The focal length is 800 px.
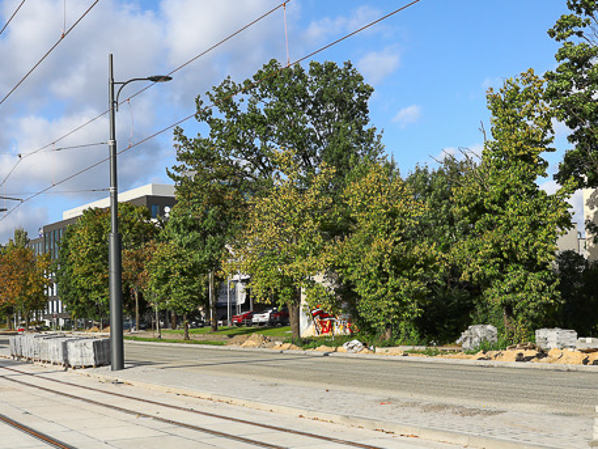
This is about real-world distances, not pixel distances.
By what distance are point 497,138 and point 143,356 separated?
18.7m

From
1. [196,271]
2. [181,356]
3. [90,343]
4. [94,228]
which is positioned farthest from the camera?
[94,228]

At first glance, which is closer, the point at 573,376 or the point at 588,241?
the point at 573,376

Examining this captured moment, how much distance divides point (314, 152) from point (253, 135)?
4.97m

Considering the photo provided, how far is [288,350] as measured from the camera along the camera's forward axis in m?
42.0

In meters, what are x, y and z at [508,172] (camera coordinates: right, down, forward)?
(8.48, -2.10, 33.26)

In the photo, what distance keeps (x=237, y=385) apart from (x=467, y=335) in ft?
55.7

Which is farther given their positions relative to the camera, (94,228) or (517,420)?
(94,228)

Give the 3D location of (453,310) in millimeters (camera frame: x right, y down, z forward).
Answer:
(7706, 4357, 40460)

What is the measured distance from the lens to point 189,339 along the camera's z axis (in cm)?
5668

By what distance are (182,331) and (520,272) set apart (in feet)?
157

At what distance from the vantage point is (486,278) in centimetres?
3418

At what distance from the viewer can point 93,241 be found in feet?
241

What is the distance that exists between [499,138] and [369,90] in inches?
1178

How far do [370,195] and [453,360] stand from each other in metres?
10.1

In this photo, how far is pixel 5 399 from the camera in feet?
61.6

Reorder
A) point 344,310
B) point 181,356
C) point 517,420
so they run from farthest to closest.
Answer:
point 344,310 → point 181,356 → point 517,420

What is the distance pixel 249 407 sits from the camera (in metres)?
16.4

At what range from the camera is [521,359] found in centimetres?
2932

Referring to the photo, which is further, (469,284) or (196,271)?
(196,271)

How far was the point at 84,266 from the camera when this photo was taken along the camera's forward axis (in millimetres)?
73755

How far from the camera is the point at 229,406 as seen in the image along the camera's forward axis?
16.8 meters

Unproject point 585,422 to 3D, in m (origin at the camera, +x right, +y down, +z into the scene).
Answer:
(4.56, 3.16, 12.92)
